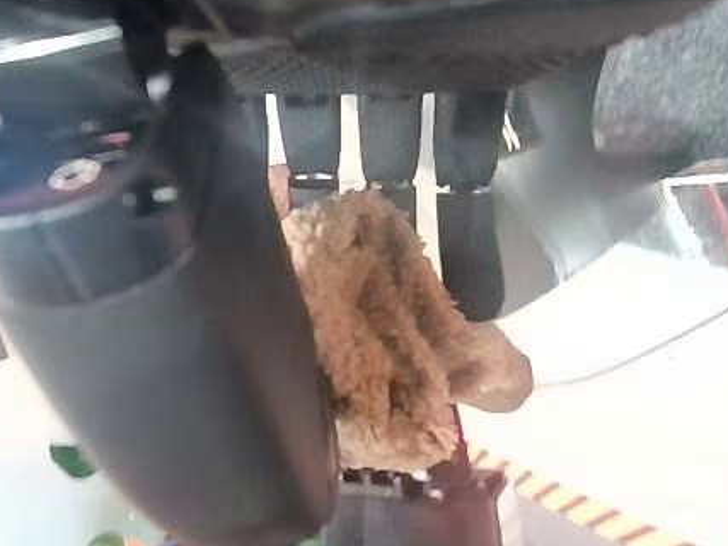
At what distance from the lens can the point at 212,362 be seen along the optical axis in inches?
2.57

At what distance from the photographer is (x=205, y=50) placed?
60 mm

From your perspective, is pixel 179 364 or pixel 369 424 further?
pixel 369 424

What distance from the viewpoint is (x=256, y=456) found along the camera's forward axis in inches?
3.05

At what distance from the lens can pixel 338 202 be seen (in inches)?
4.53

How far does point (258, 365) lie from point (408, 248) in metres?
0.06

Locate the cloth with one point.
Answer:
(384,331)

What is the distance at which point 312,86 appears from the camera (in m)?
0.09

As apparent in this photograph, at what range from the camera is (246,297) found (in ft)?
0.21

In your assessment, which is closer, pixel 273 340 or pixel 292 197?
pixel 273 340

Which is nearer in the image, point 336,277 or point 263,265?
point 263,265

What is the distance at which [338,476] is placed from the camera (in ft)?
0.32

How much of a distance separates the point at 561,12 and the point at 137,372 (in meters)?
0.06

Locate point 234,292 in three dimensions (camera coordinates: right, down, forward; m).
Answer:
(-0.016, 0.002, 0.063)

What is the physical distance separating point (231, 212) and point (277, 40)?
2.2 centimetres

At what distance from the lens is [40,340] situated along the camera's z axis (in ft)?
0.19

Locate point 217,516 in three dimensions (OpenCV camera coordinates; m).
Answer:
(-0.023, 0.038, 0.082)

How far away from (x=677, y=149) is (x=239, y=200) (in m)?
0.68
